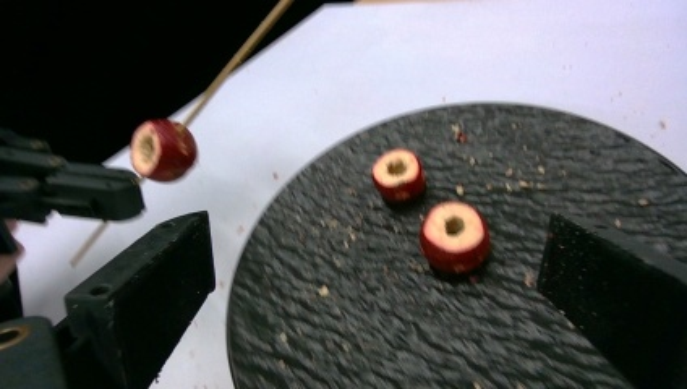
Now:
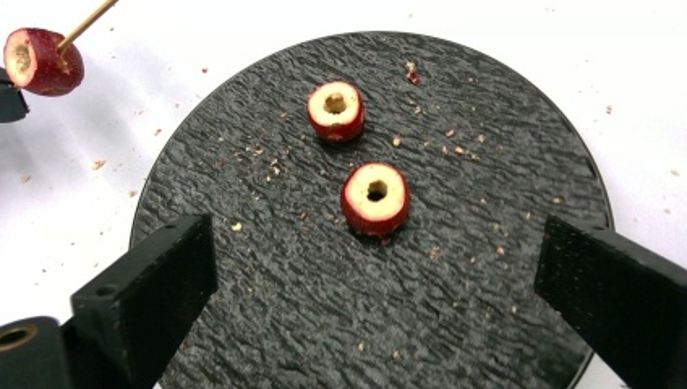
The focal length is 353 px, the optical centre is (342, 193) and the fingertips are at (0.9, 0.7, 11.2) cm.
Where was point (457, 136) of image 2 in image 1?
[517, 173]
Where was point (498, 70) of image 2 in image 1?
[538, 112]
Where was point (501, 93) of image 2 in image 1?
[547, 129]
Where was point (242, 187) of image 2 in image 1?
[323, 255]
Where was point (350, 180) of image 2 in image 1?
[426, 221]
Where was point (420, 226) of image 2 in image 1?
[505, 257]
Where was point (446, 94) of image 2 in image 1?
[495, 143]
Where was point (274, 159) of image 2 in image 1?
[349, 227]
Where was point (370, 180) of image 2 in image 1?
[445, 217]
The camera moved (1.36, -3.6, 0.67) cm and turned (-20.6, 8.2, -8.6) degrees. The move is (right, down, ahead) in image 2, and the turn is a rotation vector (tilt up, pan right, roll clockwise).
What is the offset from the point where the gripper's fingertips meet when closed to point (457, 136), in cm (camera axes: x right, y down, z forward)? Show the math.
Match in image 1: (517, 173)
Lens distortion: small
With the camera's turn undone = (517, 173) rotated by (20.6, -8.2, 8.6) degrees = (479, 67)
Disparity in y = 67 - 136 = -69 px
Pixels from centre = 67 - 193 = -126 px
Depth = (focal length × move down - pixels from centre × move ahead) / disparity = (353 × (-3.6) - (-126) × 0.67) / (-69) = (-1270.8 - (-84.42)) / (-69) = -1186.38 / (-69) = 17.2 cm
Right of the camera = (x - centre x) × depth / focal length = (457 - 342) × 17.2 / 353 = 5.6 cm
Down from the camera = (y - centre y) × depth / focal length = (136 - 193) × 17.2 / 353 = -2.8 cm
Offset = (right, down, depth) - fingertips = (5.6, -2.8, 17.2) - (0.9, 0.7, 11.2) = (4.7, -3.5, 6.0) cm
Between the fingers? no
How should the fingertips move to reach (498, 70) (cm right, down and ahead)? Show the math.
Match in image 1: (538, 112)
Lens distortion: small
With the camera's turn undone = (538, 112) rotated by (20.6, -8.2, 8.6) degrees = (519, 3)
Disparity in y = 3 - 70 = -67 px
Pixels from centre = 3 - 193 = -190 px
Depth = (focal length × move down - pixels from centre × move ahead) / disparity = (353 × (-3.6) - (-190) × 0.67) / (-67) = (-1270.8 - (-127.3)) / (-67) = -1143.5 / (-67) = 17.1 cm
Right of the camera = (x - centre x) × depth / focal length = (498 - 342) × 17.1 / 353 = 7.6 cm
Down from the camera = (y - centre y) × depth / focal length = (70 - 193) × 17.1 / 353 = -6.0 cm
Offset = (right, down, depth) - fingertips = (7.6, -6.0, 17.1) - (0.9, 0.7, 11.2) = (6.7, -6.7, 5.9) cm
Between the fingers? no
